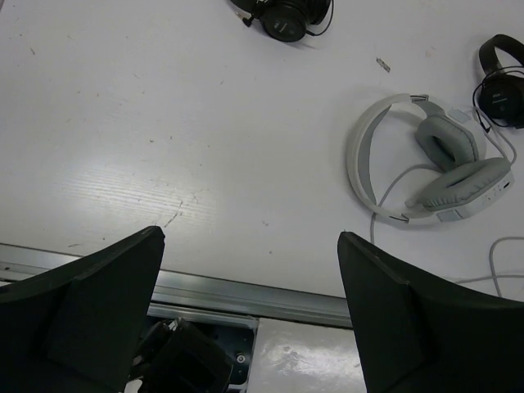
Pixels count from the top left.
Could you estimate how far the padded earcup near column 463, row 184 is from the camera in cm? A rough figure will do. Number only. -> 41
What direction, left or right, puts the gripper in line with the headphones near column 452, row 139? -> right
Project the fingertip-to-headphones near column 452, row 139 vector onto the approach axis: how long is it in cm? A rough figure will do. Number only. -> 27
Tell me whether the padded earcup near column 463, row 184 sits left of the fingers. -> Nope.
